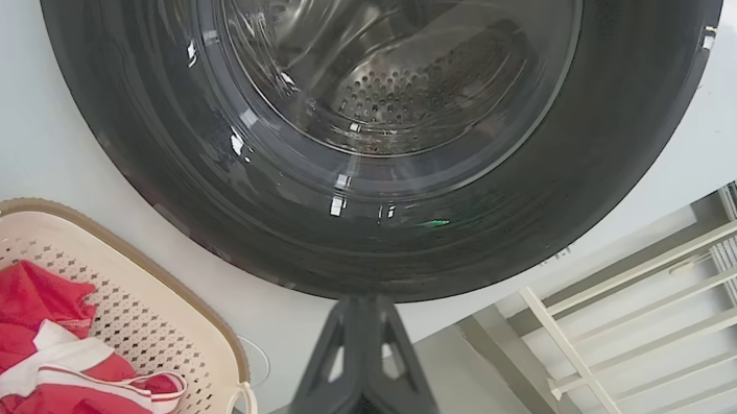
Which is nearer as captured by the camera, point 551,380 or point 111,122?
point 111,122

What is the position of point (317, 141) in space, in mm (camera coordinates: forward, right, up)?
(501, -47, 61)

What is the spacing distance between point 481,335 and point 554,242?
130.3 centimetres

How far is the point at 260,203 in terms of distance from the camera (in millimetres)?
474

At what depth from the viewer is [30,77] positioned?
0.448m

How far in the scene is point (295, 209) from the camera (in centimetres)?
48.4

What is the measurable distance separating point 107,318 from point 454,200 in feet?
1.329

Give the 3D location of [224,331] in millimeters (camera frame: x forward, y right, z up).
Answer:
(572, -162, -143)

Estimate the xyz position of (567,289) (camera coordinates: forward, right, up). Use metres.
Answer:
(1.852, 0.746, -0.311)

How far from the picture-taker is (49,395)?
404 millimetres

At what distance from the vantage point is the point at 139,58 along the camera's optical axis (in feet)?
1.345

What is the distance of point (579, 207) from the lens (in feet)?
1.436

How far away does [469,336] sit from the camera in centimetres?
167.3

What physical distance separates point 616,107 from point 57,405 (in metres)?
0.512

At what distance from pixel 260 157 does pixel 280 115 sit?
45 mm

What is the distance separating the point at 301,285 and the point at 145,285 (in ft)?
0.587

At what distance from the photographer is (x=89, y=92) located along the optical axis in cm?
41.5

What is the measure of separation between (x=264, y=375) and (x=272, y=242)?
236 millimetres

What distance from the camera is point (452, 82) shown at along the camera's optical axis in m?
0.461

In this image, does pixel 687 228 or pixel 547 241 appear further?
pixel 687 228

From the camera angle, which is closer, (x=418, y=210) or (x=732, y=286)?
(x=418, y=210)
